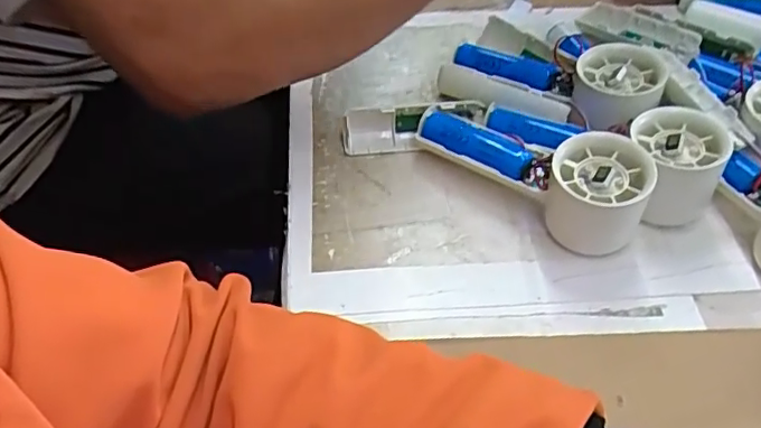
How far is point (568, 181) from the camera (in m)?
0.381
